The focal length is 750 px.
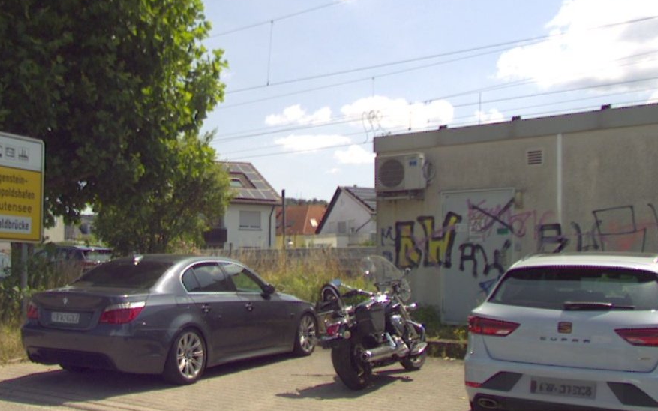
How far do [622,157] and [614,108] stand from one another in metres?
0.71

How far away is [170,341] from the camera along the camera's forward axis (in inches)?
300

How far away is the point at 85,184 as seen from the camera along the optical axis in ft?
48.4

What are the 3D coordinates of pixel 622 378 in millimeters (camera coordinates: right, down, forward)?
(1910, 1138, 5524)

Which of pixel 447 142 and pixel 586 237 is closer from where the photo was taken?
pixel 586 237

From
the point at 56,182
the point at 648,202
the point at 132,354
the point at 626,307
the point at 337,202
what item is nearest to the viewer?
the point at 626,307

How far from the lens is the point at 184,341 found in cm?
791

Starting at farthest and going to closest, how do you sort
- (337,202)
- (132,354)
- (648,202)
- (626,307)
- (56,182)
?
(337,202), (56,182), (648,202), (132,354), (626,307)

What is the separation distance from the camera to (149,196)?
41.2ft

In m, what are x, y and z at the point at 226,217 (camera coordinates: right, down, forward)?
(-2.58, 0.27, 18.57)

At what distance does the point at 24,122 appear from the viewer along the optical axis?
35.5 ft

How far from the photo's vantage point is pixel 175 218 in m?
16.7

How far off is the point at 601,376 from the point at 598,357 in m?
0.14

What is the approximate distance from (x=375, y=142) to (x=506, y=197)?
8.17ft

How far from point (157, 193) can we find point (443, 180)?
16.2 ft

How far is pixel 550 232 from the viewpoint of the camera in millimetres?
12515

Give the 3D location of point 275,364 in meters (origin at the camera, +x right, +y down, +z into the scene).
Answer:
(-0.70, 2.01, 9.78)

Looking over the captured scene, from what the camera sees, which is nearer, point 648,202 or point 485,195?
point 648,202

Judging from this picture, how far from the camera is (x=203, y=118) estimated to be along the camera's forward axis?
13.9m

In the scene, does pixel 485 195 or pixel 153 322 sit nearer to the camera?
pixel 153 322

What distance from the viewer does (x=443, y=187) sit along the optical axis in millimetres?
13445

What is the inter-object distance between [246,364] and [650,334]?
5101mm

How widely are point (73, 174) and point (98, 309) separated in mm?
5206
